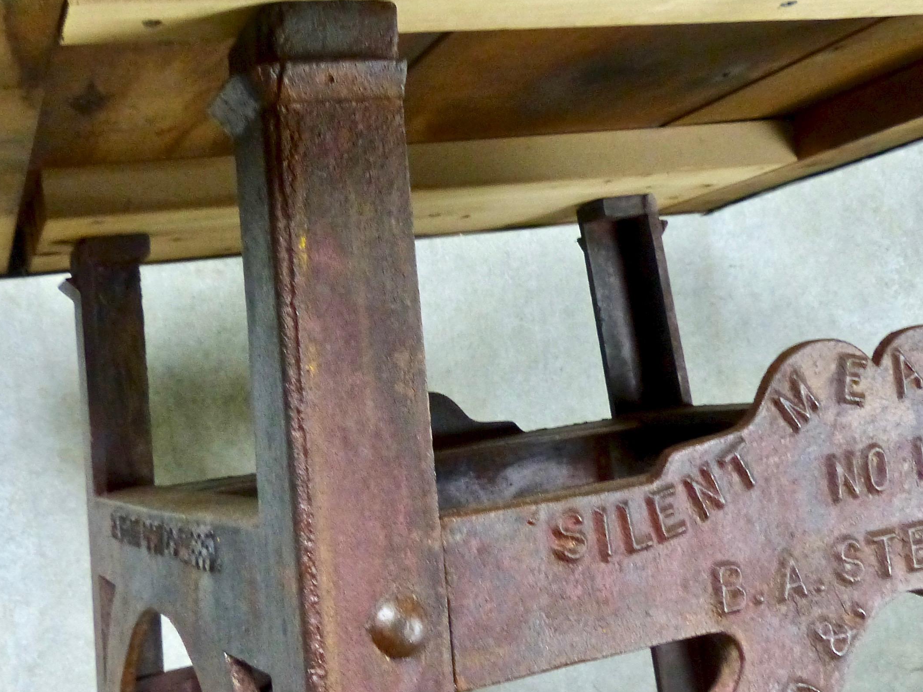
longest side of the light pine plank at (438, 187): 0.8m.
